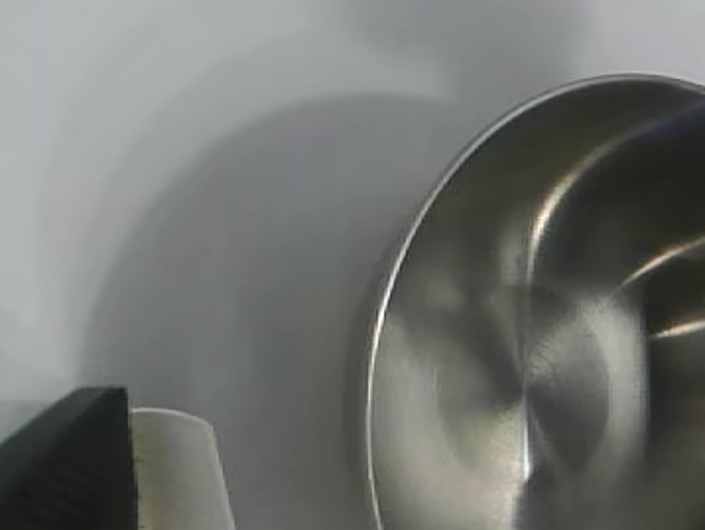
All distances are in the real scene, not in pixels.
The vector from point column 197, row 146 to point column 514, row 339 has a length of 5.6 in.
Going straight from point column 83, row 136 to point column 168, row 521 covers 5.1 in.
The z-distance from the camera to point column 83, row 136 is 13.8 in.
